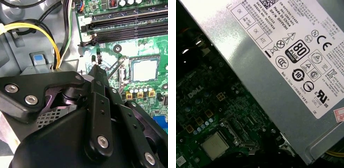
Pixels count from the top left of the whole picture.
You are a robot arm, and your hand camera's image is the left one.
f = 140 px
gripper opening for the cpu @ (145, 68)	1.5 in.
sensor-to-cpu @ (145, 68) distance	8.0 in.
